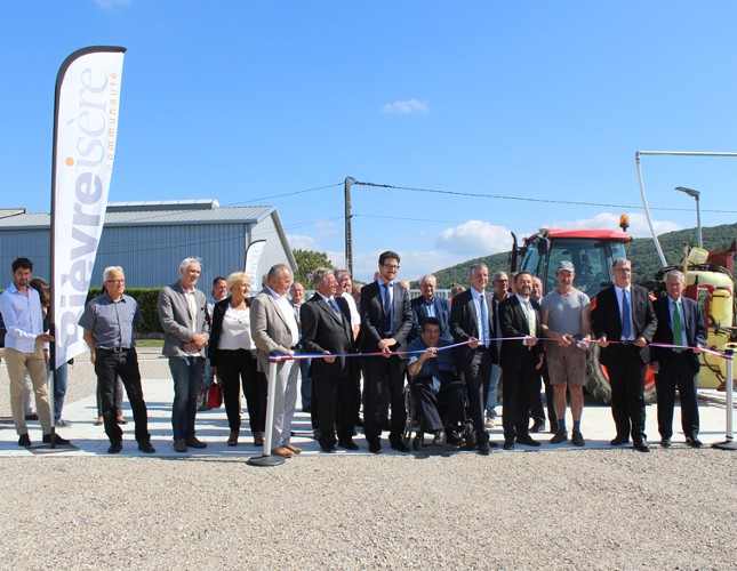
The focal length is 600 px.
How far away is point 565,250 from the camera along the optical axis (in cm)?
947

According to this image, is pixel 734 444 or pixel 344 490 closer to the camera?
pixel 344 490

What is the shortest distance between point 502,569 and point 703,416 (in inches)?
233

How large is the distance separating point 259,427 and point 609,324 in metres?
3.82

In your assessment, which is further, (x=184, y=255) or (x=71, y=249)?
(x=184, y=255)

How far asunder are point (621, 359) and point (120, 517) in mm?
4853

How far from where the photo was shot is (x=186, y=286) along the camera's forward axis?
616cm

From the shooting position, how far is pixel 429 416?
5895mm

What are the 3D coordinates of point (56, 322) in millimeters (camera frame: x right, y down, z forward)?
(-3169, 377, 6102)

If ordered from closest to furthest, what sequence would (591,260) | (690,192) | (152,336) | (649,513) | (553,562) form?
1. (553,562)
2. (649,513)
3. (591,260)
4. (690,192)
5. (152,336)

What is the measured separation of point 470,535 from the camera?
3.76 metres

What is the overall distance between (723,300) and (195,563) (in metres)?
8.23

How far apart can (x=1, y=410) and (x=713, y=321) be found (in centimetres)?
1020

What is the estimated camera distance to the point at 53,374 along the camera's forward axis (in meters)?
6.17

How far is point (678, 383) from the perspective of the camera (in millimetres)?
6320

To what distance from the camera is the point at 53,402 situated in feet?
19.9

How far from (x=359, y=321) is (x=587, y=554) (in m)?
3.90

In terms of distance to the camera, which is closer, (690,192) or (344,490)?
(344,490)

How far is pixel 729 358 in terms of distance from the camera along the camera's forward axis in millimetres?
6391

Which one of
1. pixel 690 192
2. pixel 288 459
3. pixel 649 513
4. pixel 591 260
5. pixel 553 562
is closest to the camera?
pixel 553 562

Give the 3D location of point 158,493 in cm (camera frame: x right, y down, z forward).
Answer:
(-160, 159, 457)

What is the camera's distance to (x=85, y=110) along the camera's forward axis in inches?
251

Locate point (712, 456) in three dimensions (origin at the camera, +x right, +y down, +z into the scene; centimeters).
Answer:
(330, 164, 576)
